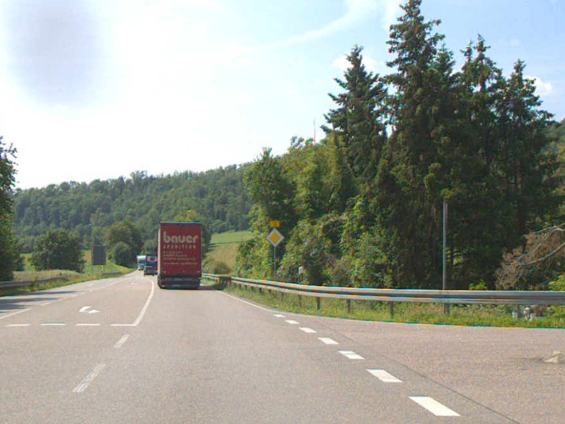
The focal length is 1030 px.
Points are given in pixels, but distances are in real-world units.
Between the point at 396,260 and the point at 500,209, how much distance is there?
11528 millimetres

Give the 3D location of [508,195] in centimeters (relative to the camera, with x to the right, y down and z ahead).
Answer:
(1049, -74, 4857)

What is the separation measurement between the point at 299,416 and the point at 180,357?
5.91 metres

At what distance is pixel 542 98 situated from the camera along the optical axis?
5057cm

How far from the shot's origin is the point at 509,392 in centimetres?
1211

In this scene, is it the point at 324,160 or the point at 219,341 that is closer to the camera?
the point at 219,341

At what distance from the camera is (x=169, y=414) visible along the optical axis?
9827mm

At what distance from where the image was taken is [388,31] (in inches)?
1740

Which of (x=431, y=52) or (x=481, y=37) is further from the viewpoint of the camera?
(x=481, y=37)

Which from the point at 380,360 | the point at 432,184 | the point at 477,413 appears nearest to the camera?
the point at 477,413

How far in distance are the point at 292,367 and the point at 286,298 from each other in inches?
744

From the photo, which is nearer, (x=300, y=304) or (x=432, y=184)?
(x=300, y=304)

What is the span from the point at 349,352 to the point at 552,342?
4.59 metres

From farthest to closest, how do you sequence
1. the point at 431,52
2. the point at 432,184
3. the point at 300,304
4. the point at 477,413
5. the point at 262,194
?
1. the point at 262,194
2. the point at 431,52
3. the point at 432,184
4. the point at 300,304
5. the point at 477,413

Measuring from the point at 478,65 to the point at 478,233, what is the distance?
35.4 feet

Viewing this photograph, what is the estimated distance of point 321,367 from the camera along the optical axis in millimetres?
14565

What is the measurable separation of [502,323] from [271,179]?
44375 millimetres

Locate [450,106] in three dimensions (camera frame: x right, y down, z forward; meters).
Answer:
(6.90, -4.11, 43.03)

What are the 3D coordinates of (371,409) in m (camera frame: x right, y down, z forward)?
(0.90, 1.89, 10.37)

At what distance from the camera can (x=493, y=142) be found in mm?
49354

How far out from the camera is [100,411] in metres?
10.00

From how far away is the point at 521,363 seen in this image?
15364 millimetres

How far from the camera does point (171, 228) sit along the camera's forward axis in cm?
6225
